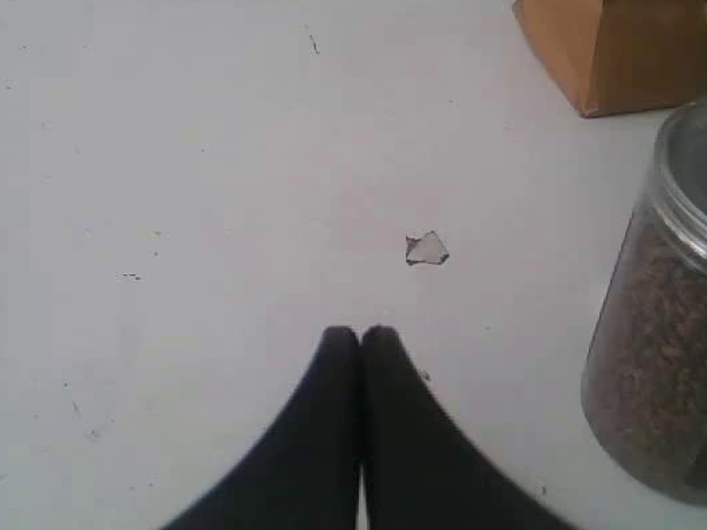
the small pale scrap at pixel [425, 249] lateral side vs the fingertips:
right
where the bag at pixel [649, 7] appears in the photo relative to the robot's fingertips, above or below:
above
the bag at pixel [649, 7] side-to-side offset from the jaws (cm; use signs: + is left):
-15
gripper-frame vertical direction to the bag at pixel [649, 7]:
up
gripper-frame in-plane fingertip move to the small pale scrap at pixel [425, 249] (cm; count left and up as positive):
[-3, -6]
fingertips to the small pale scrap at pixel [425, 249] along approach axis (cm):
18
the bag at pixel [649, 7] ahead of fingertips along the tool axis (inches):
10
